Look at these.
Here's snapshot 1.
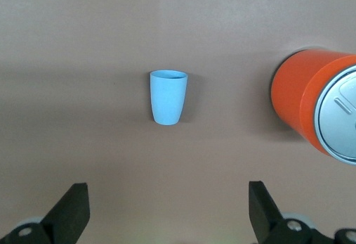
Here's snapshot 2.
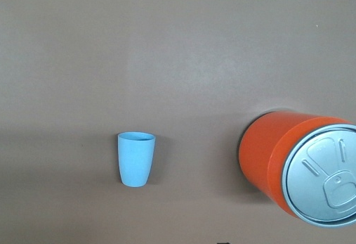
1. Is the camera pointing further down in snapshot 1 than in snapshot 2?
Yes.
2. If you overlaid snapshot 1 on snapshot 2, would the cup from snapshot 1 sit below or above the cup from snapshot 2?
Above.
